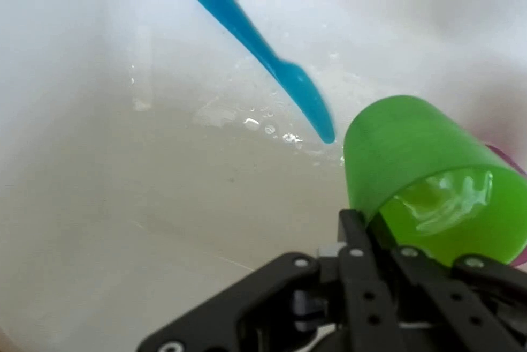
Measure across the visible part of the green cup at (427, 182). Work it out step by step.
Physical size ≈ 9.9 cm
Edge pixels: (349, 125), (522, 252)
Size in pixels = √((522 − 349)² + (252 − 125)²) = 215 px
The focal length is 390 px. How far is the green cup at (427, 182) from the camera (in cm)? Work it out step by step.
Depth = focal length × physical size ÷ size in pixels = 390 × 9.9 ÷ 215 = 18.0 cm
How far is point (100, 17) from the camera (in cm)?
32.1
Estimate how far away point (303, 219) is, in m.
0.398
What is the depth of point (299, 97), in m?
0.333
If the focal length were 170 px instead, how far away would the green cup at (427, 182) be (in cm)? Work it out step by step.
Depth = focal length × physical size ÷ size in pixels = 170 × 9.9 ÷ 215 = 7.8 cm
